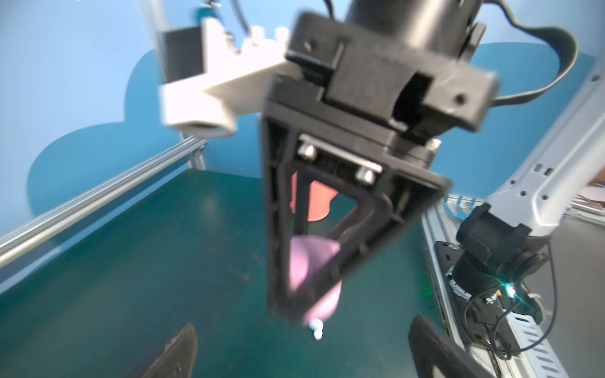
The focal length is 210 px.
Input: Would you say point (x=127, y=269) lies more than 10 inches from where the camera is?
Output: Yes.
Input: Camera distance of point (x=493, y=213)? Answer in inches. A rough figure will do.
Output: 12 inches.
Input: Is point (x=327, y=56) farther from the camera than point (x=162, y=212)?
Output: No.
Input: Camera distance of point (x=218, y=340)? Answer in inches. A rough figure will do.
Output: 12 inches.
